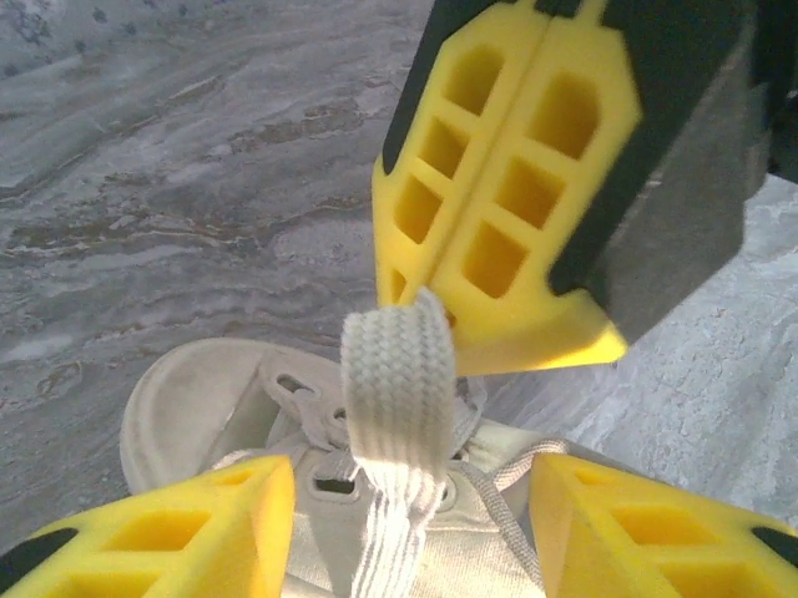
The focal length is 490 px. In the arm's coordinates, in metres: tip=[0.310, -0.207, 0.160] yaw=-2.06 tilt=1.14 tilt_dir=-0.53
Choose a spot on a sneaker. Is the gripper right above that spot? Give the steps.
Sneaker: pixel (212, 405)
Spot straight below the gripper: (411, 483)
Error right in the image ≈ -0.072 m
Error up in the image ≈ 0.058 m
Image right, in the arm's axes = (cos(yaw), sin(yaw)) = (cos(-2.06), sin(-2.06)) = (-0.470, -0.883)
Image up, in the arm's axes = (-sin(yaw), cos(yaw)) = (0.883, -0.470)
Move = error right * image right + error up * image up = -0.072 * (-0.470, -0.883) + 0.058 * (0.883, -0.470) = (0.085, 0.036) m
New position = tip + move = (0.310, -0.207) + (0.085, 0.036) = (0.395, -0.171) m
Length of the move = sqrt(0.085^2 + 0.036^2) = 0.092 m
Lined up (within 0.02 m)? 0.092 >= 0.02, so no
